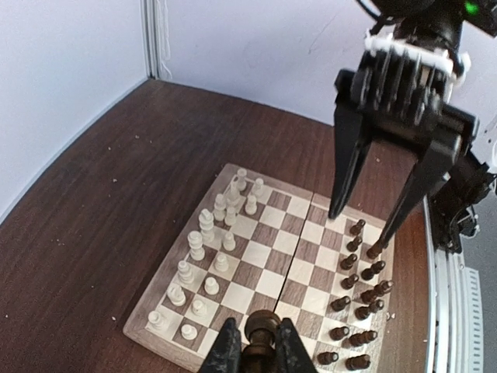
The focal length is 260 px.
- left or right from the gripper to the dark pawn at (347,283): Right.
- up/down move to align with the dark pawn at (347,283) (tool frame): Down by 13 cm.
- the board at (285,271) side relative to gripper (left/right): Right.
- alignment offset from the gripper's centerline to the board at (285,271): Right by 3 cm, down by 13 cm.
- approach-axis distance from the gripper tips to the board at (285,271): 18 cm.
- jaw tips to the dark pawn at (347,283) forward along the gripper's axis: 16 cm.
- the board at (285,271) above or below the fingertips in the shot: Above.
